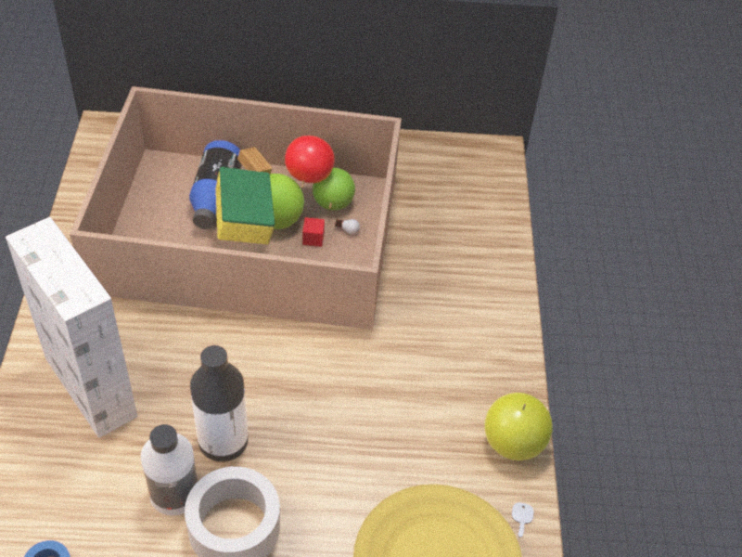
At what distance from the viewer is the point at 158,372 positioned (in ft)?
4.381

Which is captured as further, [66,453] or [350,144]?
[350,144]

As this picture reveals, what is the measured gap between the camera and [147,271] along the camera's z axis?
1.361 meters

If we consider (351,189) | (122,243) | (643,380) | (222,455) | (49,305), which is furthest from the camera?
(643,380)

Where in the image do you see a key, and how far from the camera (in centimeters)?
[522,515], 122.6 centimeters

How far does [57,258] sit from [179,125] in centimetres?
46.5

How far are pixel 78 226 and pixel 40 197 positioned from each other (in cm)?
132.3

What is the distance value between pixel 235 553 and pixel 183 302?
396 mm

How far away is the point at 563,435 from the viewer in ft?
7.203

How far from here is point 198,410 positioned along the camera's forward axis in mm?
1181

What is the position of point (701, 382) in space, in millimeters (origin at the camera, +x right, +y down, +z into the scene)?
(743, 232, 2305)

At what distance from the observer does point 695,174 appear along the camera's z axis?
274.3cm

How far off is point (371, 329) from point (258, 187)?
247mm

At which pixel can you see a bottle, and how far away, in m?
[219, 406], 1.162 m

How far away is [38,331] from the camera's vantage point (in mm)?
1283

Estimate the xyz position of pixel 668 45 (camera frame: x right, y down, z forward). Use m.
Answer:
(0.899, -0.703, 3.106)

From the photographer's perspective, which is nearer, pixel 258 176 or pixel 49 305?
pixel 49 305

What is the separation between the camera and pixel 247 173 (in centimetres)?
140.9

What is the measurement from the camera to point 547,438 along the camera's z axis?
124.2cm
